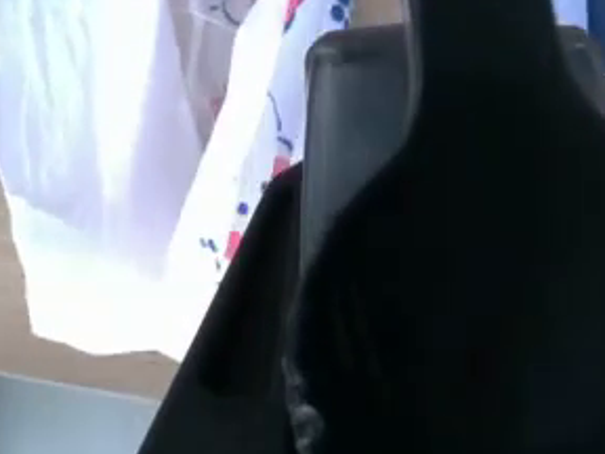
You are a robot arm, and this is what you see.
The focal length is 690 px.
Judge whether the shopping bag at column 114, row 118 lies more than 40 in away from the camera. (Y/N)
N
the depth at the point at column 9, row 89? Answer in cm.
41.2 cm
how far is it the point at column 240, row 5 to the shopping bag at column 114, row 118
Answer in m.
0.105 m
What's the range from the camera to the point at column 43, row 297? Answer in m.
0.391 m
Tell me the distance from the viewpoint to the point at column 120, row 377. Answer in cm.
48.1 cm
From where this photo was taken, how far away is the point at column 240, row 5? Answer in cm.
43.4 cm
